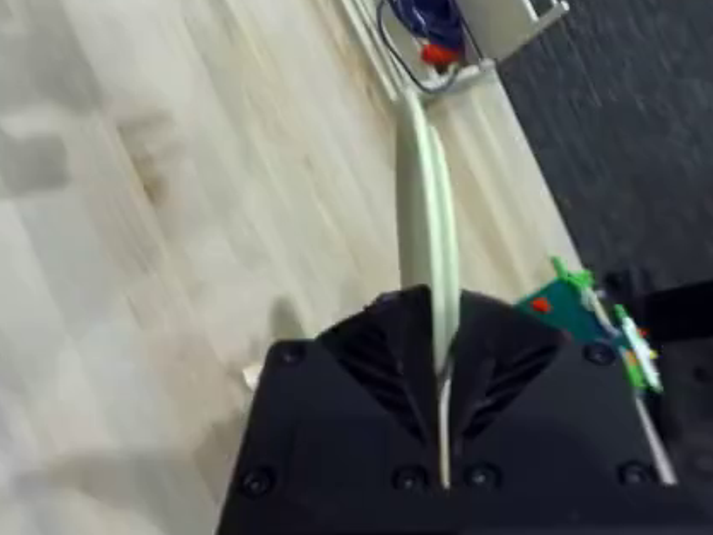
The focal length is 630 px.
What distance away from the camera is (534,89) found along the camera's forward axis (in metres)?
1.845

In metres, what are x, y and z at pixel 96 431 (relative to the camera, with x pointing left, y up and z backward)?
(0.194, -0.124, -0.505)

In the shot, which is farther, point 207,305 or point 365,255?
point 365,255

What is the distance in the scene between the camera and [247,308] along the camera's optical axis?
561mm

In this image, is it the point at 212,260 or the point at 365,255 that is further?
the point at 365,255

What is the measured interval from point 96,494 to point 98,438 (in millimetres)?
41

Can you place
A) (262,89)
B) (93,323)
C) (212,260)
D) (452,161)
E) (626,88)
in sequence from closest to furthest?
(93,323) < (212,260) < (262,89) < (452,161) < (626,88)

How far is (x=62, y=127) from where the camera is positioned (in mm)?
542

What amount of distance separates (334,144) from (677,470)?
5.541ft

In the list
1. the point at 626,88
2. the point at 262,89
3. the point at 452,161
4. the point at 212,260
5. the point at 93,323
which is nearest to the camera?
the point at 93,323

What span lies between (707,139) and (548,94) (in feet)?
2.306

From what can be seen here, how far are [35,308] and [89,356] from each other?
53 millimetres

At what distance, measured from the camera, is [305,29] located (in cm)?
63.7

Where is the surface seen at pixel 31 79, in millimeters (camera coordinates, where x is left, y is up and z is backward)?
(260, 153, -543)

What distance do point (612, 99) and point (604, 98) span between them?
1.53 inches

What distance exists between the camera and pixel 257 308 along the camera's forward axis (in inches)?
22.19

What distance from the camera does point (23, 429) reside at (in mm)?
490

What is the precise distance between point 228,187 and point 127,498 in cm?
26.5

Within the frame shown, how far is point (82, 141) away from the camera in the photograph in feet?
1.788

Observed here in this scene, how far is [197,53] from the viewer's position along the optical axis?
0.594 metres

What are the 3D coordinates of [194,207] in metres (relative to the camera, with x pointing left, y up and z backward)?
(0.138, 0.052, -0.564)

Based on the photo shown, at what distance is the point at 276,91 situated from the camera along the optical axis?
61.3 centimetres

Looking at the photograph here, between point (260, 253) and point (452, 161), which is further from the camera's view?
point (452, 161)
